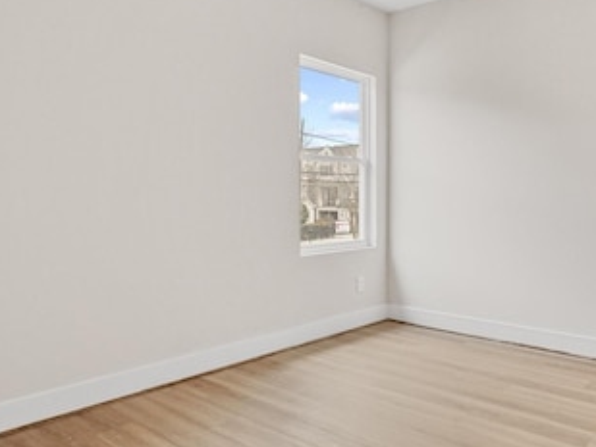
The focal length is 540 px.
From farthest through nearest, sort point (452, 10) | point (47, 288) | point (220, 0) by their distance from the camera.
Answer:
point (452, 10) > point (220, 0) > point (47, 288)

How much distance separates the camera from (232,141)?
3530 mm

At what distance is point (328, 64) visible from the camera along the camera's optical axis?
4.14m

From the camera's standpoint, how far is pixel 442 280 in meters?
4.25

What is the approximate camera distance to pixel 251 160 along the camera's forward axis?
11.9 ft

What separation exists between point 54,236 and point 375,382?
6.03 feet

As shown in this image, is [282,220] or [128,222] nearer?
[128,222]

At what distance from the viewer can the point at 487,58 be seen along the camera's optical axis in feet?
12.7

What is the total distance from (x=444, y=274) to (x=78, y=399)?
262 cm

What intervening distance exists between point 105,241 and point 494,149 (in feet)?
8.70

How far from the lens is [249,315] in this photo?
145 inches

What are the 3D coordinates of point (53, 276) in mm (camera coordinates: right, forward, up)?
(-1138, 2871, -245)

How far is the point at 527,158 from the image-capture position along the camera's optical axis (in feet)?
11.9

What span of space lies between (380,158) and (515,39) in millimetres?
1473

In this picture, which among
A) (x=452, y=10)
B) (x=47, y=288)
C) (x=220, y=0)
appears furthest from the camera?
(x=452, y=10)

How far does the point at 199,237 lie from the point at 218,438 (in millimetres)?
1246

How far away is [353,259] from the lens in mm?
4373

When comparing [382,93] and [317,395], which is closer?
[317,395]

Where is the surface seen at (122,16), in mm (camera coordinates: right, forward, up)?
(-899, 3029, 1109)

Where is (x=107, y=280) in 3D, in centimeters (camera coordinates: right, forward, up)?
(-95, 305, -29)

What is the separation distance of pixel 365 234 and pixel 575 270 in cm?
176

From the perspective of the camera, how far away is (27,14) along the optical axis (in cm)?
272

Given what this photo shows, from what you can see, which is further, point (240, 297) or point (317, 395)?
point (240, 297)
